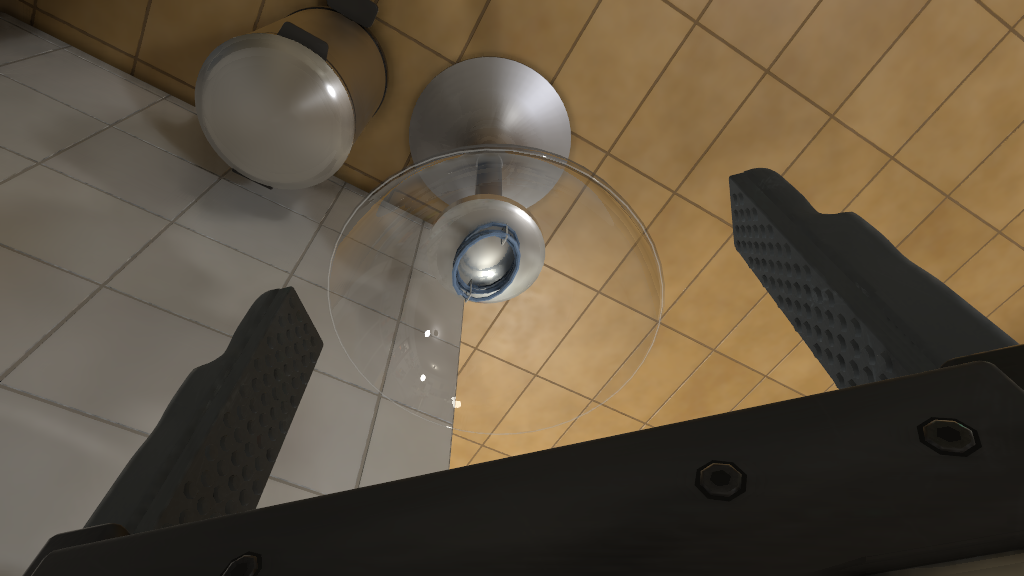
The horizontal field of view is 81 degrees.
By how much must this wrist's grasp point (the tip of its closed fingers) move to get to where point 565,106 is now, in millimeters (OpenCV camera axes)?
(118, -394, 1161)

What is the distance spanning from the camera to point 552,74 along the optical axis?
127.8 cm

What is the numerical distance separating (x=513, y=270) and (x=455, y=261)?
86 mm

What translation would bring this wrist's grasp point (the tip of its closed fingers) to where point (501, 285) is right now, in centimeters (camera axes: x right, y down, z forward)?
(-1.5, 0.2, 72.4)

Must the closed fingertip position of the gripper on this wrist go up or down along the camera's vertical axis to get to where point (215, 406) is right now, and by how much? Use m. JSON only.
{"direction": "down", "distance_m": 0.029}

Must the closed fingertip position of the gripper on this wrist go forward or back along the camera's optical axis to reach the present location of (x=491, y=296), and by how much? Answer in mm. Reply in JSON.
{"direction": "forward", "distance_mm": 723}

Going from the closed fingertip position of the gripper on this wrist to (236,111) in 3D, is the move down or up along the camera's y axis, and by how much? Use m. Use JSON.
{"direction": "up", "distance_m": 0.268}

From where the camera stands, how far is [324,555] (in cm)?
6.2

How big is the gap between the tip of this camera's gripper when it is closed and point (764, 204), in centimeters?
6.1

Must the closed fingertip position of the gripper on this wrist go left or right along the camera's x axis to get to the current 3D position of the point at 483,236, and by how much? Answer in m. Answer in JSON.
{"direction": "left", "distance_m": 0.039}

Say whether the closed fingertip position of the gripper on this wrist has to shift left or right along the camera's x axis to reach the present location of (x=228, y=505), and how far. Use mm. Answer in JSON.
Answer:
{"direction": "left", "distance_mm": 52}

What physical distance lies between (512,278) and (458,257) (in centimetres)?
8.4

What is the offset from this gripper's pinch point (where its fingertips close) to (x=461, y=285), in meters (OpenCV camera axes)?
(-0.075, 0.002, 0.738)

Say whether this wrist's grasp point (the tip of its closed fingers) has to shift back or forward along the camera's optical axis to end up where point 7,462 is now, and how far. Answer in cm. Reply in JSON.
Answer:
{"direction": "forward", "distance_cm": 42.3}

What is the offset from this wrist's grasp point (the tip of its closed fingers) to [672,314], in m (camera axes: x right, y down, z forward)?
(0.433, 0.077, 1.455)

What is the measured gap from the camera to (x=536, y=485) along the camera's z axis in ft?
0.205

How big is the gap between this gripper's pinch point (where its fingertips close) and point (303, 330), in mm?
56

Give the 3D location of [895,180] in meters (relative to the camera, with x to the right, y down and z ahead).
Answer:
(0.912, -0.256, 1.420)

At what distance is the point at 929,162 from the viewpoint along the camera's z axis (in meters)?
1.398

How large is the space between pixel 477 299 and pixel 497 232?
115 mm
